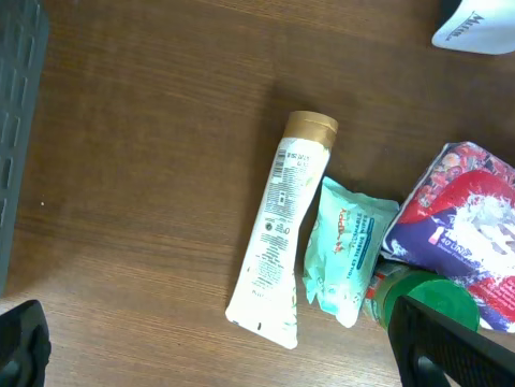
Question: Need to align with the white barcode scanner at [488, 26]: what's my horizontal and vertical correction?
[A] right by 249 millimeters, up by 71 millimeters
[B] left by 249 millimeters, down by 71 millimeters
[C] left by 249 millimeters, up by 71 millimeters
[D] right by 249 millimeters, down by 71 millimeters
Answer: [A] right by 249 millimeters, up by 71 millimeters

Question: What's the approach-axis offset to the white barcode scanner at [488, 26] from the fingertips?
[A] 427 millimeters
[B] 286 millimeters
Answer: [B] 286 millimeters

